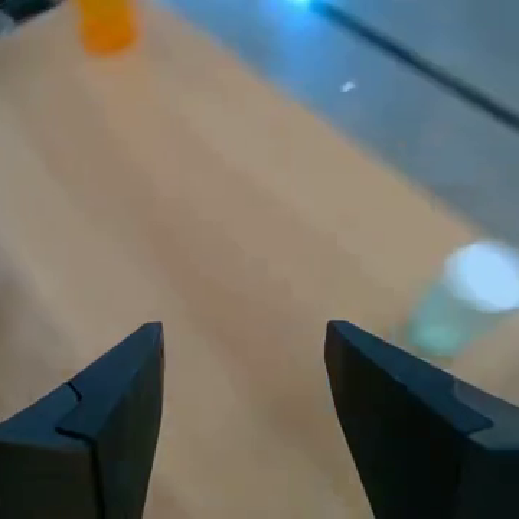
The gripper is lined up with the orange bottle at (117,22) once it moves 7.1 centimetres to the left and 9.6 centimetres up.
Measured sideways from the fingers, the position of the white cap at (489,276) is 8.7 centimetres to the right.
The forward distance from the fingertips along the gripper's axis to the white cap at (489,276) is 5.3 centimetres.
